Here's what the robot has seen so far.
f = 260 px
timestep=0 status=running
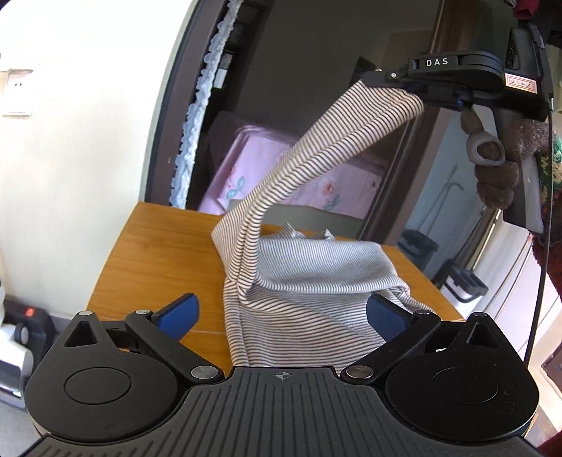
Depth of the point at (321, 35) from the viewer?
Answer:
269.6 cm
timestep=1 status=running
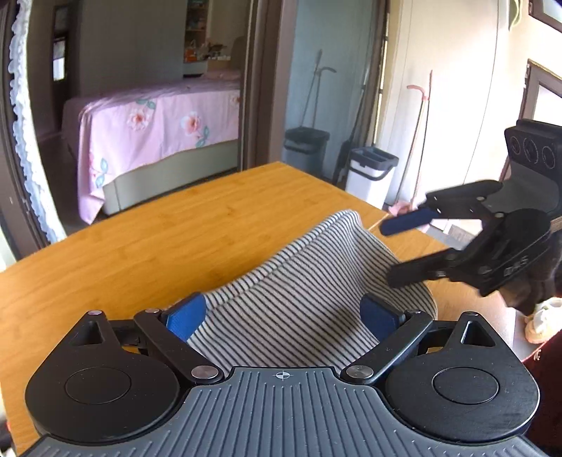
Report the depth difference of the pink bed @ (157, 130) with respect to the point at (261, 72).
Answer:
34.6 cm
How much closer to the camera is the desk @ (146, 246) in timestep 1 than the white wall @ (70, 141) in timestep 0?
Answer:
8.2 cm
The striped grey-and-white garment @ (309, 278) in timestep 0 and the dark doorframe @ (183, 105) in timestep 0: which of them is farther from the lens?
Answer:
The dark doorframe
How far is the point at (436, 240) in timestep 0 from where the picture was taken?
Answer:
147.2 cm
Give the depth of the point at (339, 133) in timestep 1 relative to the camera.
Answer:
148.5 cm
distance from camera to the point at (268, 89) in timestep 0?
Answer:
292.8 cm
